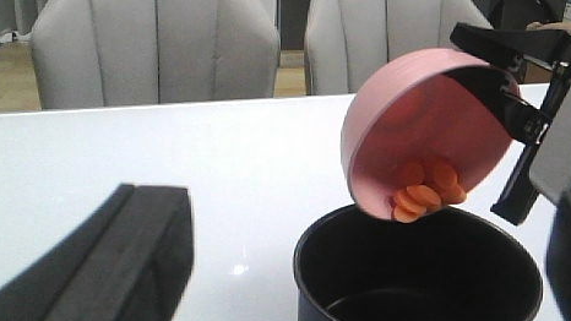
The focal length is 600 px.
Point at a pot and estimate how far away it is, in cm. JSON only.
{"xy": [414, 310], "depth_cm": 51.4}
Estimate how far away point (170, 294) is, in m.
0.100
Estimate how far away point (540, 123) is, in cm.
33.6
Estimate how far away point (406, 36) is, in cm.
148.5
